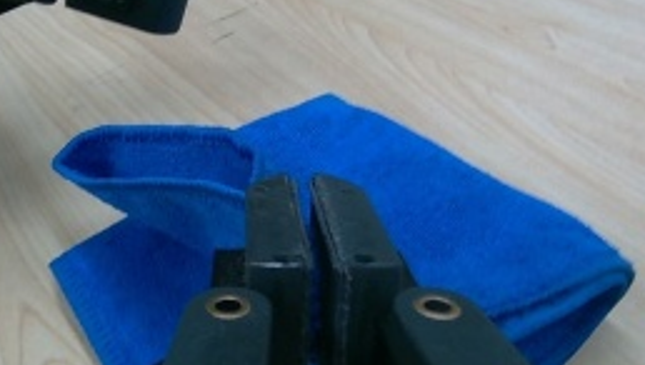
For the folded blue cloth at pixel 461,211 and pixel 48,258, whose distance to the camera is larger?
Pixel 48,258.
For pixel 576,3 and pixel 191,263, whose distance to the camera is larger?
Pixel 576,3.
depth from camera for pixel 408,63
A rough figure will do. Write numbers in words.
Thirty centimetres.
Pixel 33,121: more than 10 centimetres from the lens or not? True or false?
True.
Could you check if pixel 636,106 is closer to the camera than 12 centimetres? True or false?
False.
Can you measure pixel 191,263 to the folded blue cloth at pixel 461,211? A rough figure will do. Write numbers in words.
Ten centimetres.
